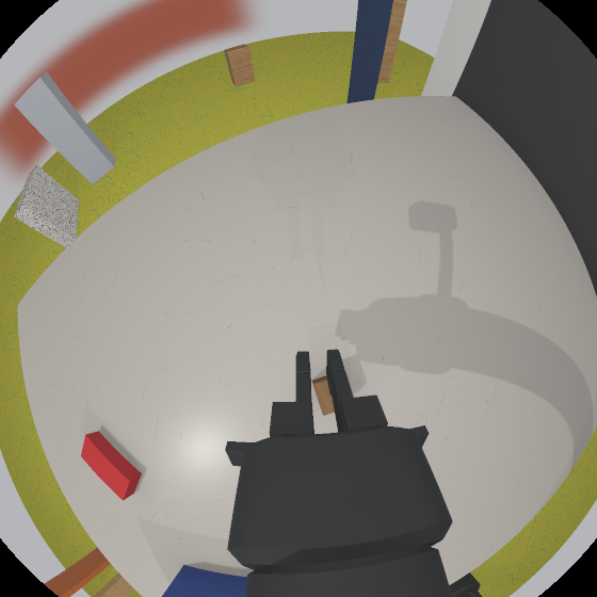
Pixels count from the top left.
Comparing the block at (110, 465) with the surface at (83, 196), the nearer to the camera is the block at (110, 465).
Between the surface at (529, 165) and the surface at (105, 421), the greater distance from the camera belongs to the surface at (529, 165).
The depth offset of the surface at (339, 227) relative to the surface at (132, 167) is -1278 millimetres.
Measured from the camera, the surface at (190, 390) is 213 millimetres away.
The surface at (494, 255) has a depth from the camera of 236 millimetres.
